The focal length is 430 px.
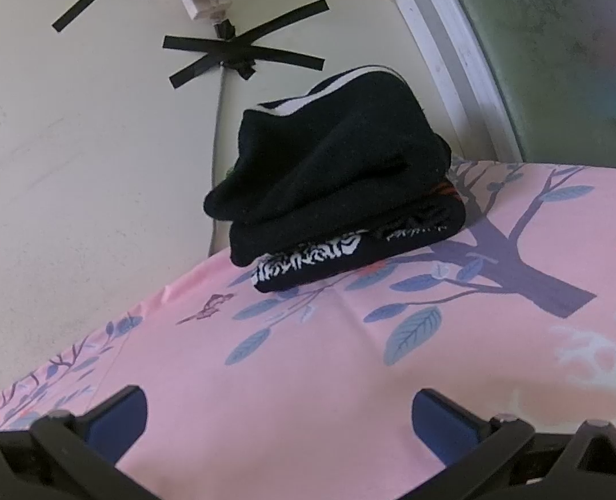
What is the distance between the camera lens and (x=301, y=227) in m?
0.323

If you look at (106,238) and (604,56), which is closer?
(604,56)

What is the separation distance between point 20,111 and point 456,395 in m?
0.568

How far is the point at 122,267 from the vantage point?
517mm

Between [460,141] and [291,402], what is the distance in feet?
1.673

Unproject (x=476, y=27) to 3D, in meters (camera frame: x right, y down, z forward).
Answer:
(0.217, -0.286, 0.456)

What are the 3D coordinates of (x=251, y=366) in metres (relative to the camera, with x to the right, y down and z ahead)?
(-0.037, 0.076, 0.269)

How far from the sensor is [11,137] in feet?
1.448

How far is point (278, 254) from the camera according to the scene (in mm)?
358

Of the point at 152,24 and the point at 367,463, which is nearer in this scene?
the point at 367,463

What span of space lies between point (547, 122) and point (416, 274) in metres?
0.321

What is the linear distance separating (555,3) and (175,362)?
513mm

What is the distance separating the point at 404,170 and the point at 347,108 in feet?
0.341

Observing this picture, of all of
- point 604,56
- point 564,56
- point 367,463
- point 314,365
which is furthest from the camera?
point 564,56

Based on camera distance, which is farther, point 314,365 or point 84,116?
point 84,116

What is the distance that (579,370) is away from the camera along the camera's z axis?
14.4cm

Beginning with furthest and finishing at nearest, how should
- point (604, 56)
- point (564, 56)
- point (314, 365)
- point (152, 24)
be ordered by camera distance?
point (152, 24), point (564, 56), point (604, 56), point (314, 365)

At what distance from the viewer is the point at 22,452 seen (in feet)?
0.218

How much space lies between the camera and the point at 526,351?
0.170 m

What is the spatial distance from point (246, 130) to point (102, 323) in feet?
1.123

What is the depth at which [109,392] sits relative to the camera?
1.101 feet

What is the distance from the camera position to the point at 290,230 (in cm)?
32.8

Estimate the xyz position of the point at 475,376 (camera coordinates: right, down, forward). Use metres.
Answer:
(0.075, 0.055, 0.172)
